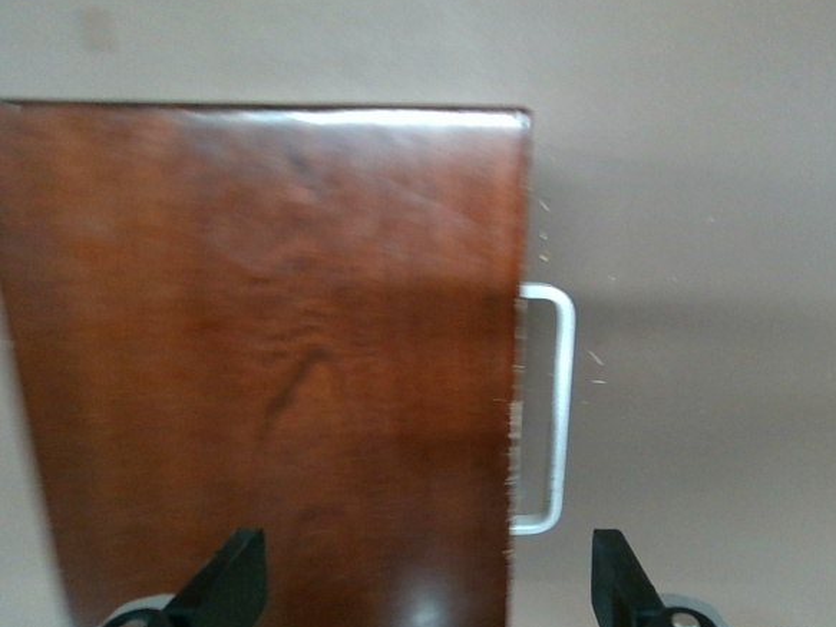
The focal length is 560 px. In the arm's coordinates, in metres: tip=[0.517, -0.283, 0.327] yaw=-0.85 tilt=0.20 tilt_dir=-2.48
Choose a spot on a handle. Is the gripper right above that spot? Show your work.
Handle: at (531, 524)
Where the gripper would land: (445, 387)
Gap right in the picture ≈ 0.069 m
Gap up in the picture ≈ -0.229 m
Picture right, in the arm's axes = (cos(yaw), sin(yaw)) = (cos(-0.85), sin(-0.85)) = (0.660, -0.751)
Picture up, in the arm's axes = (-sin(yaw), cos(yaw)) = (0.751, 0.660)
Move = gap right × picture right + gap up × picture up = 0.069 × (0.660, -0.751) + (-0.229) × (0.751, 0.660) = (-0.126, -0.203) m
Target = tip + move = (0.517, -0.283) + (-0.126, -0.203) = (0.391, -0.486) m
Distance to move = √((-0.126)² + (-0.203)²) = 0.239 m
Lined up (within 0.02 m)? 0.239 ≥ 0.02, so no
